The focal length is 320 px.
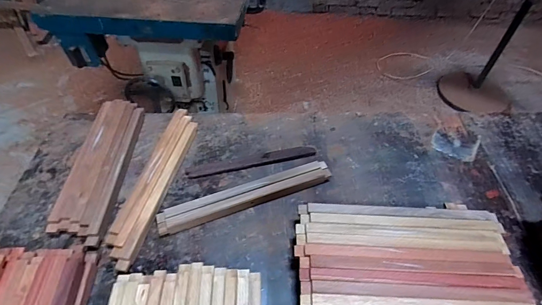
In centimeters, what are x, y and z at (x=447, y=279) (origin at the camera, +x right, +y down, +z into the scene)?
(28.8, 20.7, 52.5)

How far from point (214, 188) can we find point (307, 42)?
6.430 feet

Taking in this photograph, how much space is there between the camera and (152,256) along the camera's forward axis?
0.59 meters

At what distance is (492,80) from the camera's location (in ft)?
6.84

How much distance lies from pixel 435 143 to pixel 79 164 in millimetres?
812

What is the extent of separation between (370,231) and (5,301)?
581 mm

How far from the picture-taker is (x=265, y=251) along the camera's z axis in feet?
1.96

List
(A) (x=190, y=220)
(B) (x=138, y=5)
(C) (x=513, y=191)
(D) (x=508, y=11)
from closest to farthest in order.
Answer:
(A) (x=190, y=220) → (C) (x=513, y=191) → (B) (x=138, y=5) → (D) (x=508, y=11)

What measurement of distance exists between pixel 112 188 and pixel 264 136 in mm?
349

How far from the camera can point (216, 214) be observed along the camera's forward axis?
2.064 ft

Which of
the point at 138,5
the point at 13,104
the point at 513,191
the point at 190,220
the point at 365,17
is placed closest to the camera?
the point at 190,220

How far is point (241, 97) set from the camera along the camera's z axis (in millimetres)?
1898

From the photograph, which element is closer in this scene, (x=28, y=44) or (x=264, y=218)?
(x=264, y=218)

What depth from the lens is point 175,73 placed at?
1259mm

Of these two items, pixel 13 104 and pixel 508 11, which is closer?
pixel 13 104

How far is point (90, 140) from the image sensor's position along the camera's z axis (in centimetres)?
73.7

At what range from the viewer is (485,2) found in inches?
88.14

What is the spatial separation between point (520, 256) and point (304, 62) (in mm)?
1854

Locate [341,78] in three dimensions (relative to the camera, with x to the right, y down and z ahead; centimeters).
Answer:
(47.5, -49.3, 216.6)

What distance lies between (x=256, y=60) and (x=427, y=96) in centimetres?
111.2

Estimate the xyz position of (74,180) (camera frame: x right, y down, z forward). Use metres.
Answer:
(-0.401, 0.056, 0.659)

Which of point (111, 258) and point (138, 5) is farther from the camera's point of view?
point (138, 5)

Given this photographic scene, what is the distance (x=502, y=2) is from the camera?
87.16 inches
